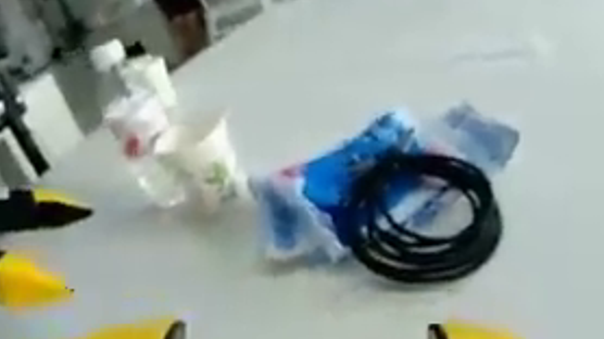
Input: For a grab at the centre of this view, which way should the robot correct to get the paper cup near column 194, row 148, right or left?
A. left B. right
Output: A.
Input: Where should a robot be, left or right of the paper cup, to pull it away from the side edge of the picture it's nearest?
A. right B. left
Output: A.
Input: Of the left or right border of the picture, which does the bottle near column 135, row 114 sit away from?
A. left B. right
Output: B.
